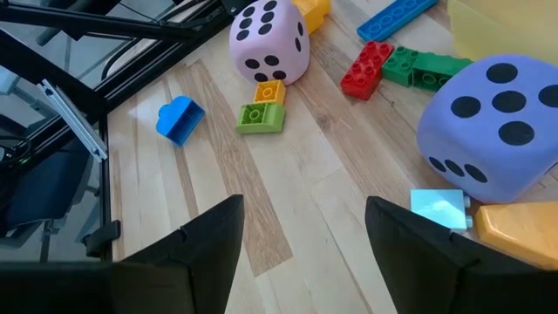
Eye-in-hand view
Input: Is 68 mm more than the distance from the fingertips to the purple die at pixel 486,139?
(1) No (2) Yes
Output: (1) No
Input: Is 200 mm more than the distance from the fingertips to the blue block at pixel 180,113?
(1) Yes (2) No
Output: (2) No
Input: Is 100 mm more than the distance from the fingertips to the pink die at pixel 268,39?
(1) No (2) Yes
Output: (1) No
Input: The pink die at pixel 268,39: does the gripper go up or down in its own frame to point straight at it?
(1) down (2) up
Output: (2) up
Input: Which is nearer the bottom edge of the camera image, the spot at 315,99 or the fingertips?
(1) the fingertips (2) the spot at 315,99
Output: (1) the fingertips
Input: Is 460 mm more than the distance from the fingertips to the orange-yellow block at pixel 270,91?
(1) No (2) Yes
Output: (2) Yes
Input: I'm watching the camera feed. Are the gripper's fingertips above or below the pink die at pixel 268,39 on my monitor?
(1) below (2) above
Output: (1) below
